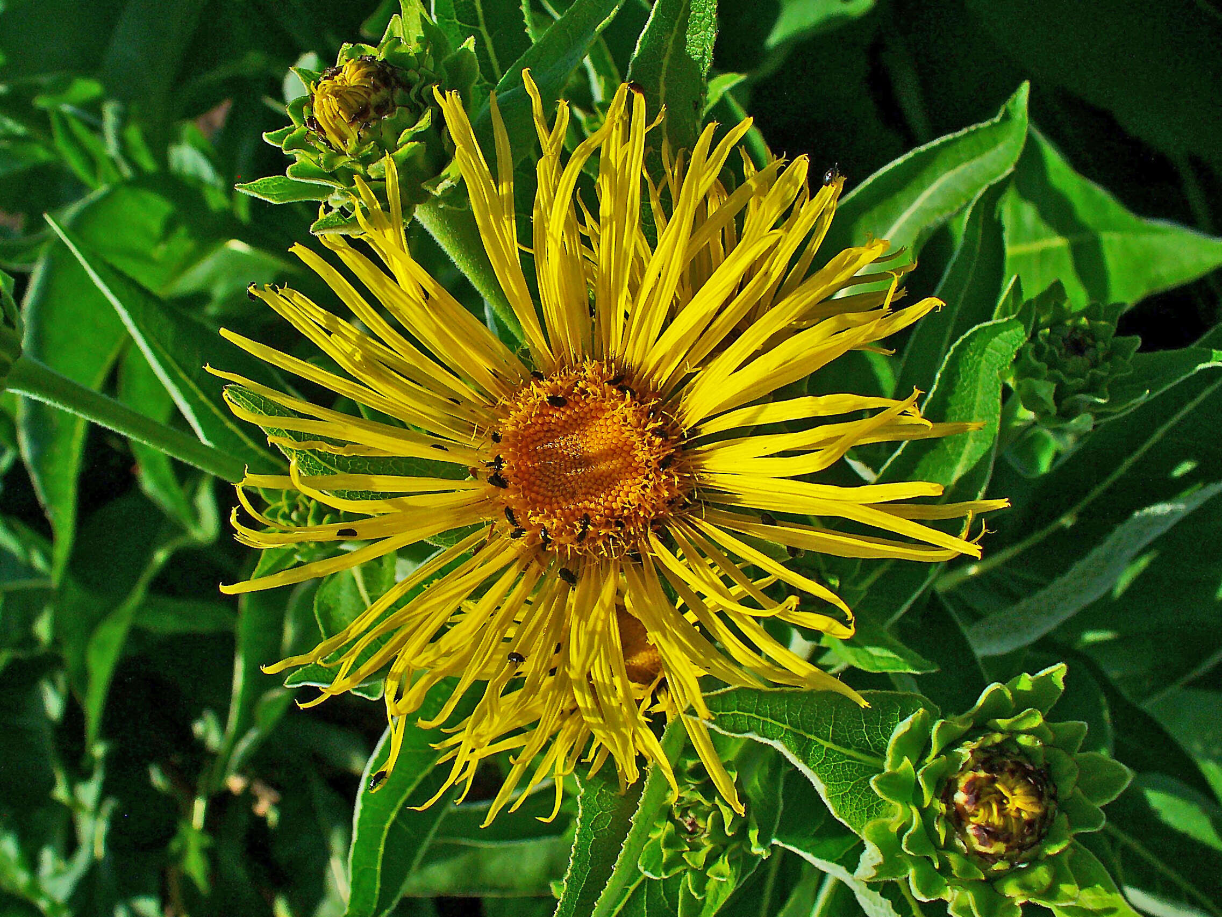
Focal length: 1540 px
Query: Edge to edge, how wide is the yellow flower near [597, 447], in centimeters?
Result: Something like 7.4 cm.
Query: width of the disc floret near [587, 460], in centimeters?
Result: Around 2.1 cm, I'd say.
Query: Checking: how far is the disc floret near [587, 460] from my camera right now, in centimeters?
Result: Its depth is about 16.5 cm.
